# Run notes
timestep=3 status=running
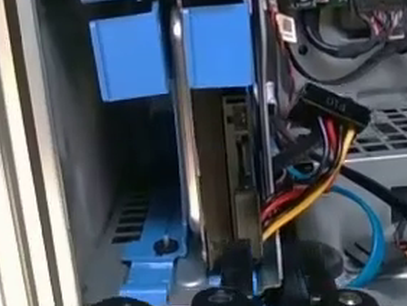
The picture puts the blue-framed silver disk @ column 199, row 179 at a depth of 7.9 inches.
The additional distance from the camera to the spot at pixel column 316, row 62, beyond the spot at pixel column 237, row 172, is 5.2 inches.
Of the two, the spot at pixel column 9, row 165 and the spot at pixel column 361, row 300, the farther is the spot at pixel column 9, row 165.
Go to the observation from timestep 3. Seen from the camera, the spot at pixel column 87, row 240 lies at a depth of 8.9 inches.
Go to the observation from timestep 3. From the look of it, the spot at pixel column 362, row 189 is 9.5 inches from the camera.
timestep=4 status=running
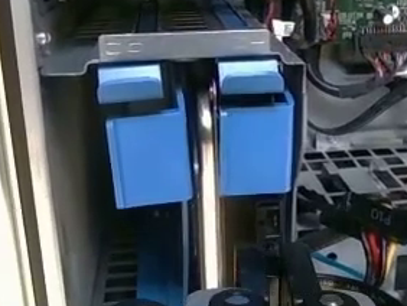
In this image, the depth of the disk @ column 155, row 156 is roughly 6.2 inches.
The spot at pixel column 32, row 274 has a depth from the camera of 6.2 inches.
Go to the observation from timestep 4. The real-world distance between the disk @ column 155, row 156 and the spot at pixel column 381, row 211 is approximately 3.0 inches.
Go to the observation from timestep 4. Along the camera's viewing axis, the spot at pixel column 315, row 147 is 12.1 inches out.
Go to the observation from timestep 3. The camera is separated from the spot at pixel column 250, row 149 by 7.7 inches.
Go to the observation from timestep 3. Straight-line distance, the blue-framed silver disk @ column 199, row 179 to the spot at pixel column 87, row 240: 2.2 inches.
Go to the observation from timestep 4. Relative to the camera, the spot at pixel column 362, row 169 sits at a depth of 11.5 inches.
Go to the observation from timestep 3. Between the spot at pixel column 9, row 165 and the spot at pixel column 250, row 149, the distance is 8.6 inches.
